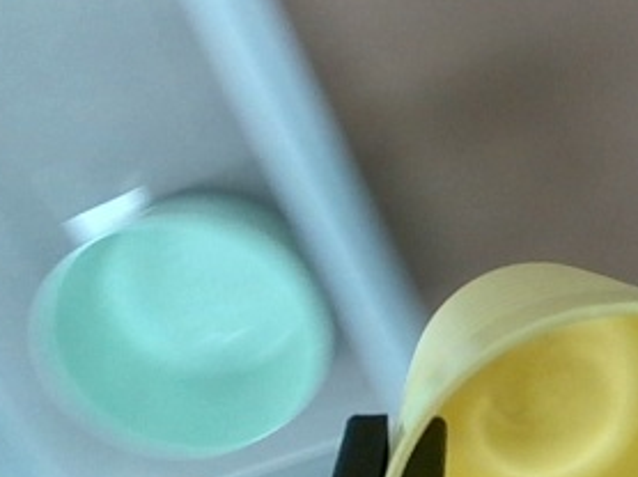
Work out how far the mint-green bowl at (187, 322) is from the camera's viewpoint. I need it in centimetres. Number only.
45.6
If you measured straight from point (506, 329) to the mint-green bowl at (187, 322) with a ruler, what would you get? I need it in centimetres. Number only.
32.4
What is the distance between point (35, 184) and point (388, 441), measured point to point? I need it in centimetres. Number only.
31.1
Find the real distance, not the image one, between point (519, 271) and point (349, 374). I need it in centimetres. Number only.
27.0
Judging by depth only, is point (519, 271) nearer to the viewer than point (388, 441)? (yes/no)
no
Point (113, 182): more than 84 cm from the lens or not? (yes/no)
no
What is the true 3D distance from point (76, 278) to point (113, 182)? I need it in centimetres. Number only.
5.5
